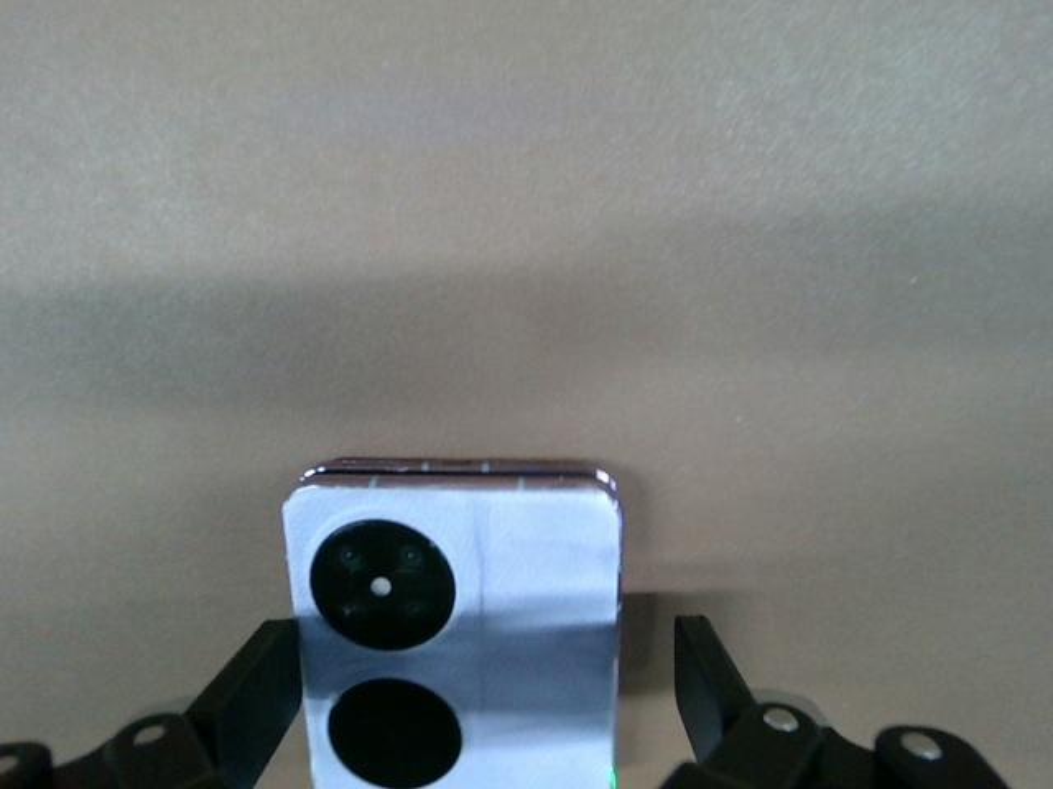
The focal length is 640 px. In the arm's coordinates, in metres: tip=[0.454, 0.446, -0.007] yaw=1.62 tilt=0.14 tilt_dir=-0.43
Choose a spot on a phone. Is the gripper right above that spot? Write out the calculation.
Phone: pixel (453, 635)
Spot straight below the gripper: (488, 628)
Gap right in the picture ≈ -0.005 m
Gap up in the picture ≈ 0.012 m
Picture right, in the arm's axes = (cos(yaw), sin(yaw)) = (cos(1.62), sin(1.62)) = (-0.049, 0.999)
Picture up, in the arm's axes = (-sin(yaw), cos(yaw)) = (-0.999, -0.049)
Move = gap right × picture right + gap up × picture up = -0.005 × (-0.049, 0.999) + 0.012 × (-0.999, -0.049) = (-0.012, -0.006) m
Goal = tip + move = (0.454, 0.446) + (-0.012, -0.006) = (0.442, 0.440) m
Length of the move = √((-0.012)² + (-0.006)²) = 0.013 m
Lined up (within 0.02 m)? 0.013 < 0.02, so yes
